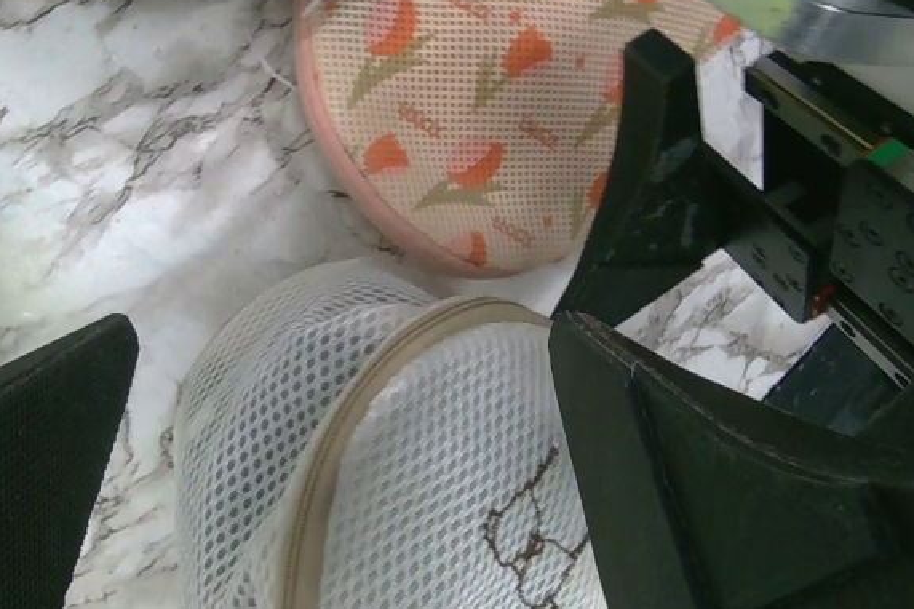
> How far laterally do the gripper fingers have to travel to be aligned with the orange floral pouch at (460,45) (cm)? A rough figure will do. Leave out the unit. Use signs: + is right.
4
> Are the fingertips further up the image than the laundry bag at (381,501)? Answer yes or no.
yes
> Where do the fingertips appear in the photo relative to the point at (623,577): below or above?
above
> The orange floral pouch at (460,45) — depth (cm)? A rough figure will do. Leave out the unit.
29
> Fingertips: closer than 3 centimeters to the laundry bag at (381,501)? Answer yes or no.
no
